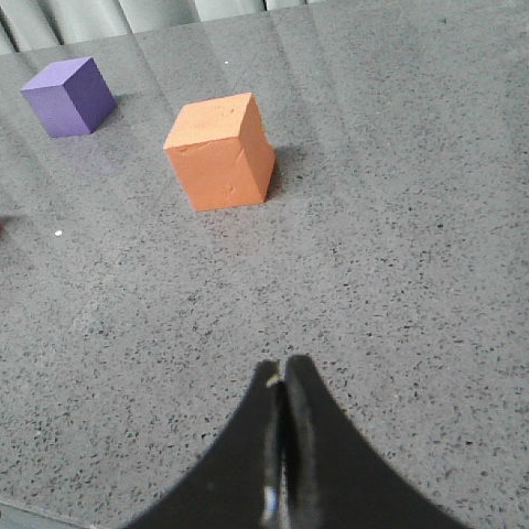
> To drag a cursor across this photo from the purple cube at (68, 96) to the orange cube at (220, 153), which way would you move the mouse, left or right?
Right.
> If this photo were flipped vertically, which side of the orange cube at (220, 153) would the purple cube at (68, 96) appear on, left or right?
Left.
